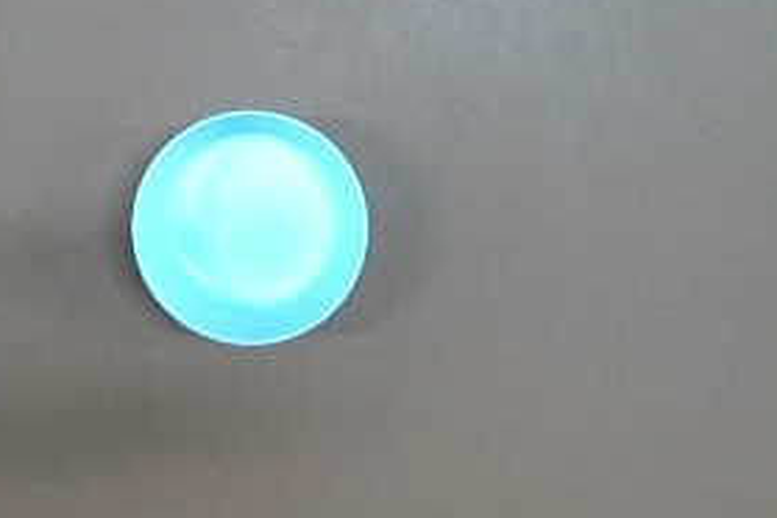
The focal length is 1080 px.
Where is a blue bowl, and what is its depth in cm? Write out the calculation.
Location: (249, 207)
Endpoints: (132, 228), (366, 228)
Apparent size = 366 − 132 = 234 px
Physical size ≈ 12.4 cm
Depth = focal length × physical size / apparent size = 1080 × 12.4 / 234 = 57.2 cm
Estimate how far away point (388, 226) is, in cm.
59.3
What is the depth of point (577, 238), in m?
0.594
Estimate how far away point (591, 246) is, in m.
0.594
